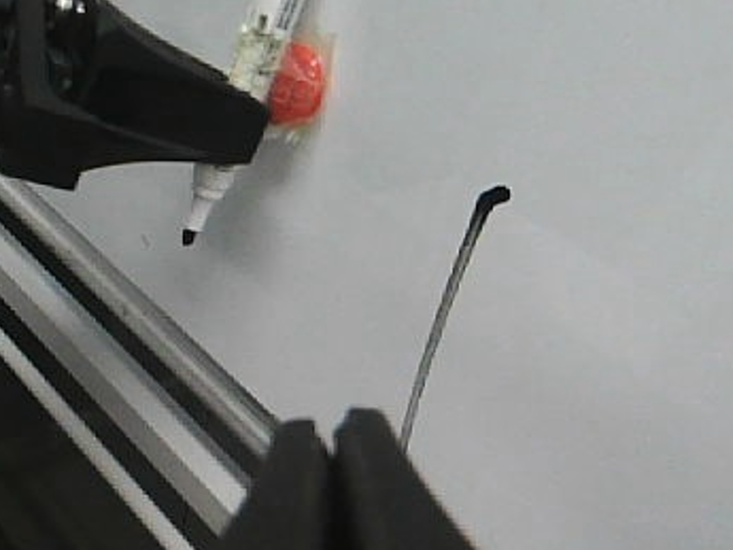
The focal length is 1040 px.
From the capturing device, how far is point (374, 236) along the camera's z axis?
34.7 cm

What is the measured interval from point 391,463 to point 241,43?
0.26 metres

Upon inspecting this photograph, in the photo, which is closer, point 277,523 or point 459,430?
point 277,523

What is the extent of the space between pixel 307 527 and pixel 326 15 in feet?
0.89

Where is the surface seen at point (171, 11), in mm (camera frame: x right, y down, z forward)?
(-76, -102, 396)

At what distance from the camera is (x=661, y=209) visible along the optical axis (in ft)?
0.89

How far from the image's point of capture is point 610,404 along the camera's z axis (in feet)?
0.98

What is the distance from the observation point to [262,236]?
0.39 meters

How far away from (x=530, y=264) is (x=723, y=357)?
6.1 centimetres

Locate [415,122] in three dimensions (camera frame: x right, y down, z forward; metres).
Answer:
(0.015, -0.048, 0.323)

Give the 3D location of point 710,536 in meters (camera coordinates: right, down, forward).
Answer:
(0.091, 0.069, 0.286)

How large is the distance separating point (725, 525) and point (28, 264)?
0.38m

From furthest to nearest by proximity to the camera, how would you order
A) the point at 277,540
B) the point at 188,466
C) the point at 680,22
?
the point at 188,466 > the point at 680,22 > the point at 277,540

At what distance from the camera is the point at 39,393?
21.81 inches

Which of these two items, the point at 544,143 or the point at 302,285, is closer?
the point at 544,143

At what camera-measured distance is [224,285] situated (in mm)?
414

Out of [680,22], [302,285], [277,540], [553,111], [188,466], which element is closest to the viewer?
[277,540]

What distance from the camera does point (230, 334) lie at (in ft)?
1.37

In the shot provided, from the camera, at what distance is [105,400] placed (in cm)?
49.3

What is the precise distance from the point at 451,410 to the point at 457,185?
0.07 metres

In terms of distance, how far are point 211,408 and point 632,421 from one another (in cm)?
19.6

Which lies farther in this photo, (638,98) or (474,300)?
(474,300)

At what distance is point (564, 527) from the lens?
1.052 feet
